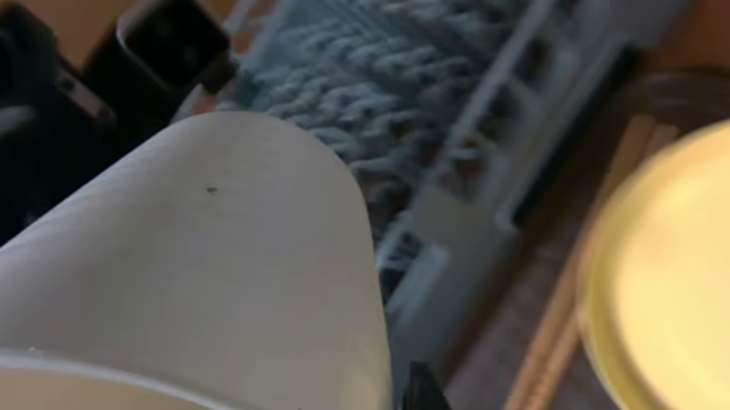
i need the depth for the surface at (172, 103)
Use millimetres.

292

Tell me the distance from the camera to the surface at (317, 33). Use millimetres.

687

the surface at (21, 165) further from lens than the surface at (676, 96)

no

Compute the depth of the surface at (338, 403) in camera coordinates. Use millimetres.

65

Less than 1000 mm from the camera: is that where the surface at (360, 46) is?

yes

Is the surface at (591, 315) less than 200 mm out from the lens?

no

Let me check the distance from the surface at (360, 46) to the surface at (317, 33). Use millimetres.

95

